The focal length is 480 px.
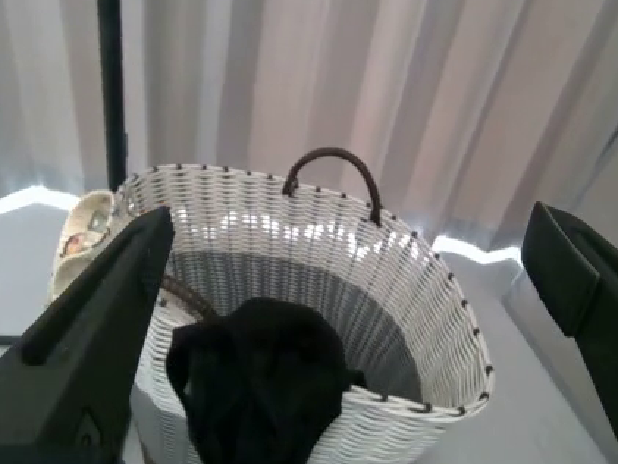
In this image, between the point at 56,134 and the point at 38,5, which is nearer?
the point at 38,5

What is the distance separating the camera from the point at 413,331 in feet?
2.08

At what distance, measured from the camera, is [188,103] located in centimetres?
120.5

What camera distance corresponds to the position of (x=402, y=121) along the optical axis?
4.147 feet

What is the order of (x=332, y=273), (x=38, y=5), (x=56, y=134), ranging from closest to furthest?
(x=332, y=273)
(x=38, y=5)
(x=56, y=134)

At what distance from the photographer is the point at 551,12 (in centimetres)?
114.1

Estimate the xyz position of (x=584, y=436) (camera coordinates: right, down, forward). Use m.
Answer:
(0.568, 0.422, 0.965)

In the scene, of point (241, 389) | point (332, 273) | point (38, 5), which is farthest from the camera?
point (38, 5)

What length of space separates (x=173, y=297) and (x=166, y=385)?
0.11m

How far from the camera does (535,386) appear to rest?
1055mm

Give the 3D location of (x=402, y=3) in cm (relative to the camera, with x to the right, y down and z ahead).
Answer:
(21.9, -53.3, 110.5)

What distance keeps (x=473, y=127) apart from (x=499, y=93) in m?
0.11

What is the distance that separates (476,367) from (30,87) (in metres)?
1.24

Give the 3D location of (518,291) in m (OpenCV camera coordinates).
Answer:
(0.554, 0.157, 1.250)

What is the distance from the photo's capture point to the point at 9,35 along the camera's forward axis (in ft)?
3.68

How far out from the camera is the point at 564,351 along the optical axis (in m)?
1.08

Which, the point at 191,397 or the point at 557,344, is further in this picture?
the point at 557,344

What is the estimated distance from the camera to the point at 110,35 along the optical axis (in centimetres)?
55.0

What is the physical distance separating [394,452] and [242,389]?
0.617 ft

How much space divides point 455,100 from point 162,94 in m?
0.75

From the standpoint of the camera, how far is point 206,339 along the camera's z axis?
353mm

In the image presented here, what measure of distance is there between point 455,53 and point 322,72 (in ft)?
1.10

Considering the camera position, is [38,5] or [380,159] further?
[380,159]
